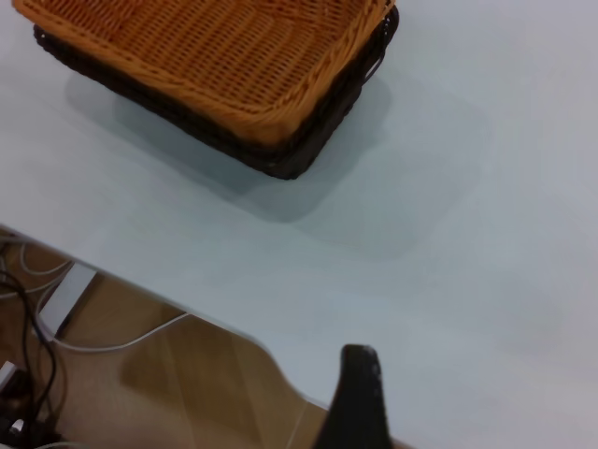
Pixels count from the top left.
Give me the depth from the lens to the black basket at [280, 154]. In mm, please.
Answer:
457 mm.
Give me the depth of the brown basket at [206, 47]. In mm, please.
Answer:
556 mm.
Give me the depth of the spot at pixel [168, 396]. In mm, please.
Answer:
1300 mm.
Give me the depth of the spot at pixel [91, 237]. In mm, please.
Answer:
534 mm.
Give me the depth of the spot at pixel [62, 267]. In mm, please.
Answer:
1461 mm.
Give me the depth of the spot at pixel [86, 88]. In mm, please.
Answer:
619 mm.
